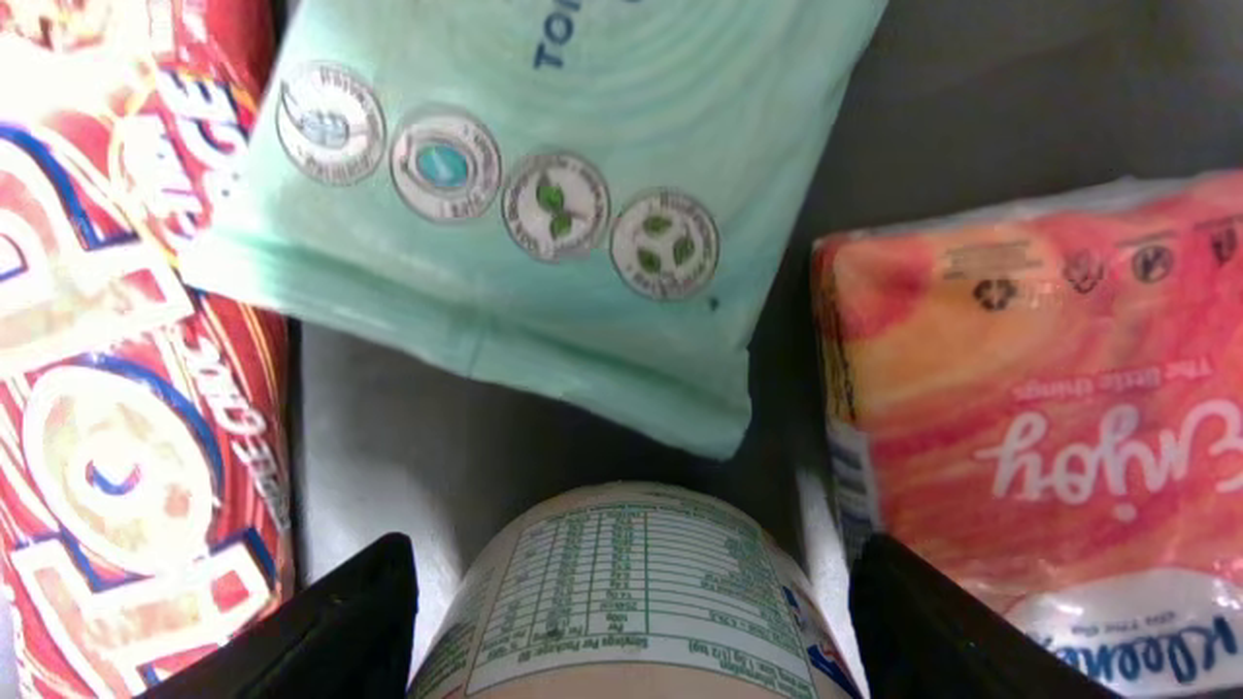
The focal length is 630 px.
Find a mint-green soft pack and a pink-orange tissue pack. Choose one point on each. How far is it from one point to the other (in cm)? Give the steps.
Mint-green soft pack: at (515, 204), depth ≈ 8.4 cm
Pink-orange tissue pack: at (1034, 319), depth ≈ 7.8 cm
Offset across the image ≈ 6.8 cm
Depth offset = 8.4 - 7.8 = 0.6 cm
Straight-line distance = √(offset across the image² + depth offset²) = √(6.8² + 0.6²) = 6.8 cm
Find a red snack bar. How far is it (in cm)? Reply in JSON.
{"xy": [144, 474], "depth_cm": 9.4}
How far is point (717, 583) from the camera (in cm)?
7.8
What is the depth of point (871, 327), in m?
0.082
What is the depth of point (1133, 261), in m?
0.077
